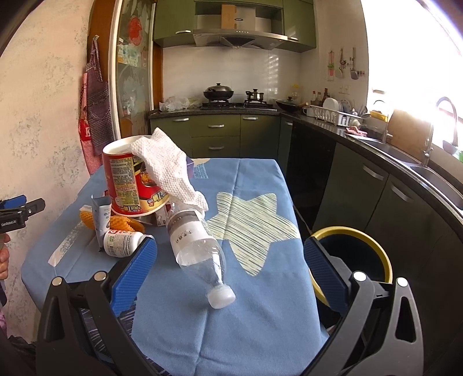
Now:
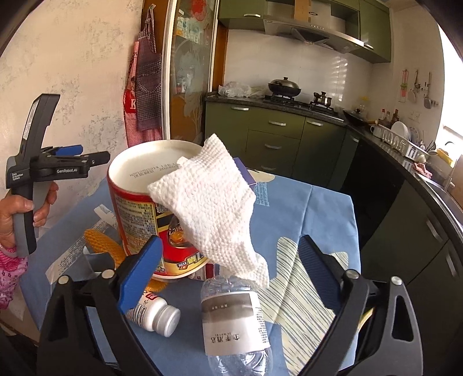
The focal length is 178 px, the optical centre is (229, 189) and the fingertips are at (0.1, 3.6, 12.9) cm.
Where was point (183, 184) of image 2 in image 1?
[145, 145]
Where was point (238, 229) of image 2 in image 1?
[178, 170]
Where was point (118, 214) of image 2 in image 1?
[111, 173]
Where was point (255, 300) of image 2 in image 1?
[200, 215]
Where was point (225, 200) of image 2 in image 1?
[167, 155]
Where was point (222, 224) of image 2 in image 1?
[168, 167]
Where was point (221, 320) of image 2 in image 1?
[179, 226]
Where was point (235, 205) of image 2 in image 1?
[173, 158]
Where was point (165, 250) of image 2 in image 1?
[139, 189]
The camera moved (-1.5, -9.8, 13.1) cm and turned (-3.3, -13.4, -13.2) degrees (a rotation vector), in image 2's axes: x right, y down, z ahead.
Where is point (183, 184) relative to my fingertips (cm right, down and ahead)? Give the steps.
Match in image 1: (145, 145)
Lens distortion: too large to triangulate
Depth ≈ 12.5 cm
Right of the camera = (x − centre x) × depth / focal length = (183 − 229) × 12.5 / 178 = -3.2 cm
Down from the camera = (y − centre y) × depth / focal length = (184 − 189) × 12.5 / 178 = -0.4 cm
From the fingertips = (right, down, depth) − fingertips = (-3.2, -0.4, 12.5) − (0.1, 3.6, 12.9) = (-3.3, -4.0, -0.4) cm
Between the fingers? no
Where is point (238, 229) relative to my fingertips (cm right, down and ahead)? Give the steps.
Match in image 1: (178, 170)
Lens distortion: small
Corrected for the turn = (178, 170) rotated by (3.3, 13.4, 13.2) degrees = (227, 154)
Disparity in y = 154 − 229 = -75 px
Pixels from centre = 154 − 189 = -35 px
Depth = (focal length × move down − pixels from centre × move ahead) / disparity = (178 × (-9.8) − (-35) × 13.1) / (-75) = (-1744.4 − (-458.5)) / (-75) = -1285.9 / (-75) = 17.1 cm
Right of the camera = (x − centre x) × depth / focal length = (238 − 229) × 17.1 / 178 = 0.9 cm
Down from the camera = (y − centre y) × depth / focal length = (229 − 189) × 17.1 / 178 = 3.8 cm
From the fingertips = (right, down, depth) − fingertips = (0.9, 3.8, 17.1) − (0.1, 3.6, 12.9) = (0.8, 0.2, 4.2) cm
Between the fingers? no
